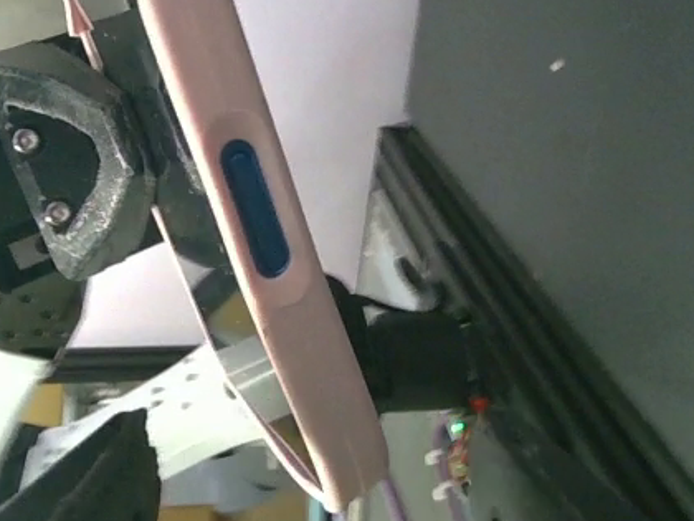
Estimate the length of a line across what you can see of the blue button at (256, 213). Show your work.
True size ≈ 2.0 cm
Endpoints: (232, 139), (278, 277)
Apparent size = sqrt((278 - 232)^2 + (277 - 139)^2) = 145 px
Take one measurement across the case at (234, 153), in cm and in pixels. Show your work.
True size ≈ 1.1 cm
Endpoints: (197, 167), (277, 139)
Apparent size = sqrt((277 - 197)^2 + (167 - 139)^2) = 85 px
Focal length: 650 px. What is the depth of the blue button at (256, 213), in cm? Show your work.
Depth = focal length * true size / apparent size = 650 * 2.0 / 145 = 9.0 cm
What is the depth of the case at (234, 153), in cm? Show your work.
Depth = focal length * true size / apparent size = 650 * 1.1 / 85 = 8.4 cm
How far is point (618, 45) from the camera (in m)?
0.280
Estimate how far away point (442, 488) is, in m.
0.460
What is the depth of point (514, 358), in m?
0.361
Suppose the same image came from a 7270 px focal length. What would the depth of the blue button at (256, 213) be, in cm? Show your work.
Depth = focal length * true size / apparent size = 7270 * 2.0 / 145 = 100.3 cm
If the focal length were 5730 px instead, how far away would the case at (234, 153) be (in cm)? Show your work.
Depth = focal length * true size / apparent size = 5730 * 1.1 / 85 = 74.2 cm
